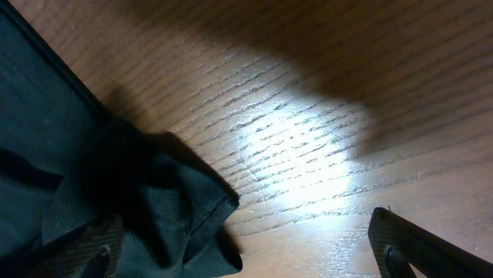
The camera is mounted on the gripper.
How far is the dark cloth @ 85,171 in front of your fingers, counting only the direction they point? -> Looking down the gripper's axis, the fingertips are behind the dark cloth @ 85,171 by 2.6 cm.
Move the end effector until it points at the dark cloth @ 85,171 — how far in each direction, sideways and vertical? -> For the TCP to aim directly at the dark cloth @ 85,171, the required in-plane correction is 7.4 cm left and 1.0 cm up.
